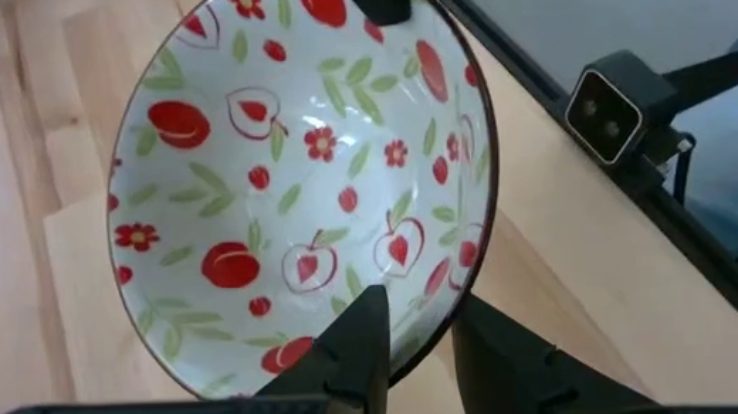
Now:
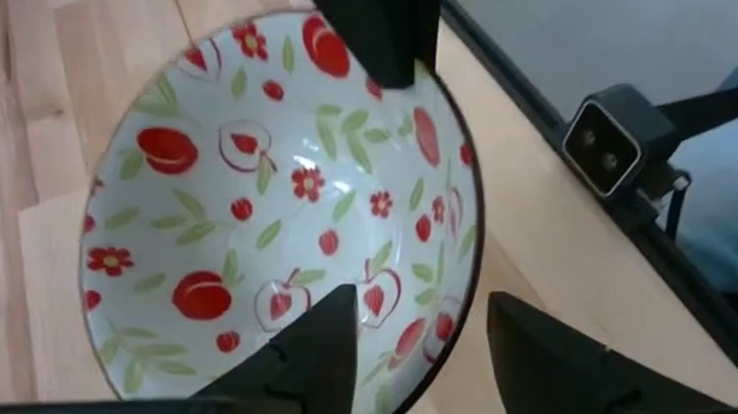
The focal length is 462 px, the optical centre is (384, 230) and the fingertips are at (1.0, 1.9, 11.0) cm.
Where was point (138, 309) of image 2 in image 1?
[169, 282]
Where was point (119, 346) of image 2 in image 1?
[155, 316]
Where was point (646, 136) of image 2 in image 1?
[647, 101]
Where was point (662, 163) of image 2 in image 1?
[664, 127]
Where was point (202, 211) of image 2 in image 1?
[221, 184]
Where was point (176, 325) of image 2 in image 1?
[208, 294]
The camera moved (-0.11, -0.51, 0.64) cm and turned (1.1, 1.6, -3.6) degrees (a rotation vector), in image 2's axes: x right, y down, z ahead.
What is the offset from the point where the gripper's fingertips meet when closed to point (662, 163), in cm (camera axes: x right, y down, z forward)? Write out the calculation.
In image 1: (664, 127)
Lens distortion: small, but the parallax is too slight for a reliable depth
Depth by eye ≈ 22.9 cm
Right of the camera = (x - centre x) · depth / focal length = (662 - 384) · 22.9 / 462 = 13.8 cm
Down from the camera = (y - centre y) · depth / focal length = (163 - 230) · 22.9 / 462 = -3.3 cm
Offset = (right, down, depth) - fingertips = (13.8, -3.3, 22.9) - (1.0, 1.9, 11.0) = (12.8, -5.2, 11.9) cm
Would the fingertips close on that exact spot? no
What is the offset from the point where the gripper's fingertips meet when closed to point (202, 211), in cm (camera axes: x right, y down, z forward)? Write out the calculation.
In image 1: (221, 184)
Lens distortion: too large to triangulate
Depth by eye ≈ 15.2 cm
Right of the camera = (x - centre x) · depth / focal length = (202 - 384) · 15.2 / 462 = -6.0 cm
Down from the camera = (y - centre y) · depth / focal length = (211 - 230) · 15.2 / 462 = -0.6 cm
Offset = (right, down, depth) - fingertips = (-6.0, -0.6, 15.2) - (1.0, 1.9, 11.0) = (-7.0, -2.5, 4.2) cm
Would the fingertips close on that exact spot? no
